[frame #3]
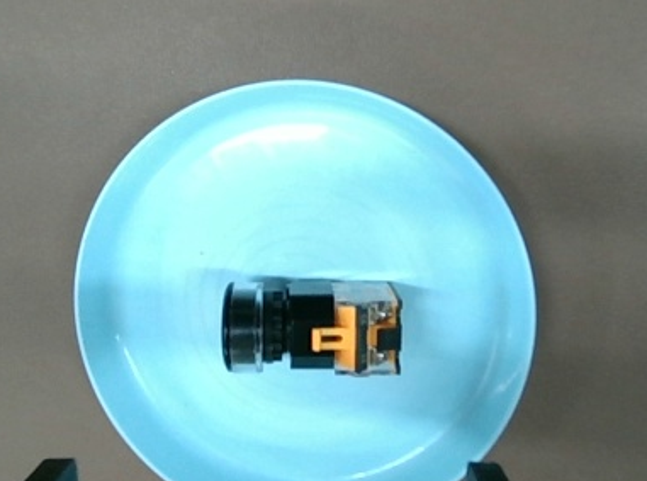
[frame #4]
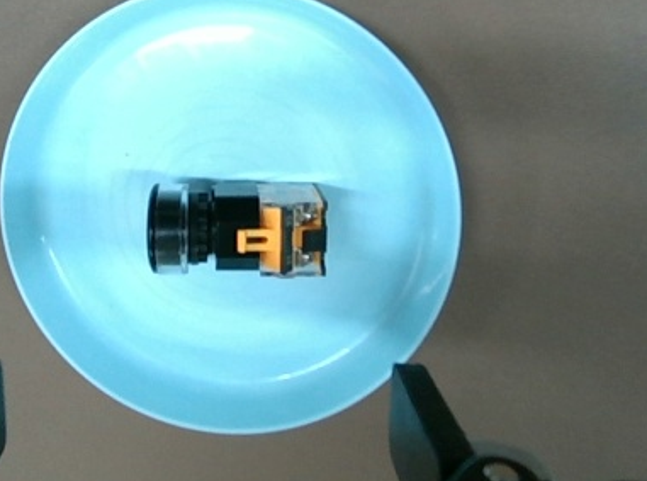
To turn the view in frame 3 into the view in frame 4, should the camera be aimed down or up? down
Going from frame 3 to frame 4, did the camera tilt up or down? down
